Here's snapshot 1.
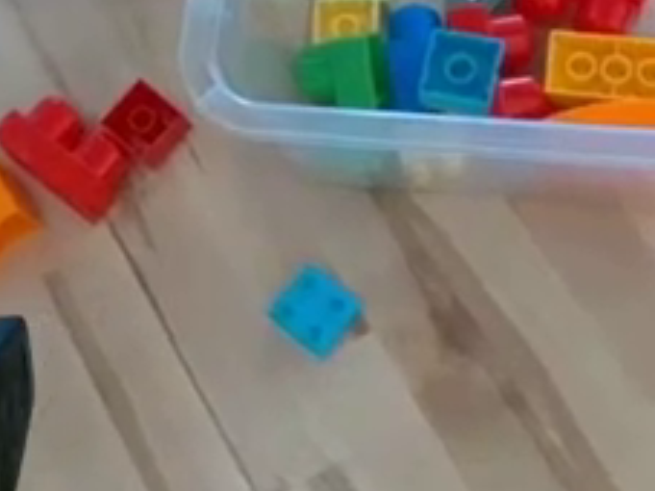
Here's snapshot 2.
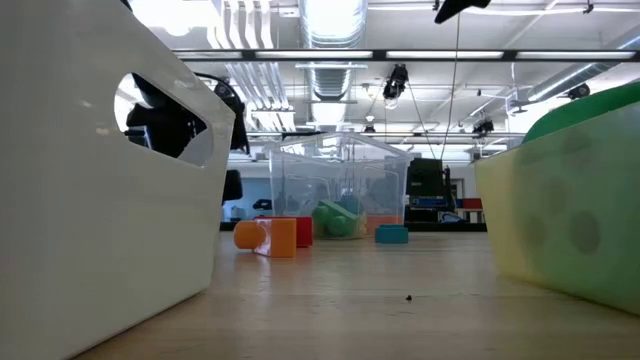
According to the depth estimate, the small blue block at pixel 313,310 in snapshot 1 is 438 millimetres from the camera.
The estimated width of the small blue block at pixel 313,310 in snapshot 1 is 39 millimetres.
